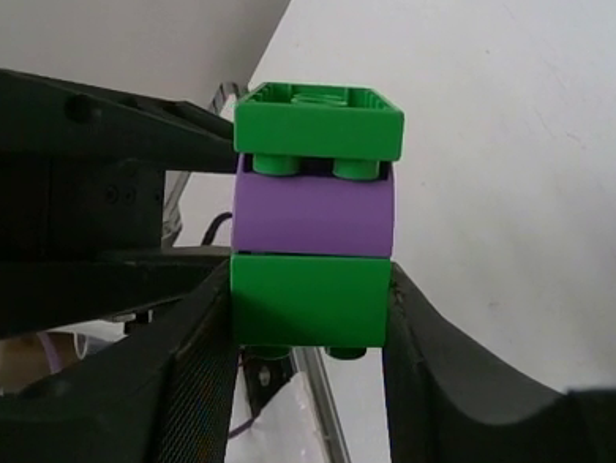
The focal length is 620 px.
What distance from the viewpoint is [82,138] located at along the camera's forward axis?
16.8 centimetres

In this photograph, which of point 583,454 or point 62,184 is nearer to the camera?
point 583,454

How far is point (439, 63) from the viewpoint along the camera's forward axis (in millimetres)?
461

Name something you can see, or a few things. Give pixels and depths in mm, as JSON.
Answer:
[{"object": "purple brick", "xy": [311, 210], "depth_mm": 122}]

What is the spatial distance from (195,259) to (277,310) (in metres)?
0.066

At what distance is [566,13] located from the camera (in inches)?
14.22

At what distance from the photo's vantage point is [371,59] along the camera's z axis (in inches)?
21.36

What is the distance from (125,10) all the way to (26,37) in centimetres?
11.9

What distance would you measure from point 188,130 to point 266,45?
0.671m

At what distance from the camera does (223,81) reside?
84.8 centimetres

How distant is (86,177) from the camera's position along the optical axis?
0.663ft

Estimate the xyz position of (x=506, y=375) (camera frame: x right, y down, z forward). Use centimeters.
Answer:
(2.6, 1.9, 8.2)

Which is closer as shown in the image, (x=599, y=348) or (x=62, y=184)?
(x=62, y=184)

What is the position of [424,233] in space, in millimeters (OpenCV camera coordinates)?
(87, 1, 461)

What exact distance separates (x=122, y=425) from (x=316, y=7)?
24.86 inches

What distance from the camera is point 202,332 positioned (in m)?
0.102

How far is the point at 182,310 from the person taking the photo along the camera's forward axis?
111 millimetres

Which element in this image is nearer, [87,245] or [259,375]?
[87,245]
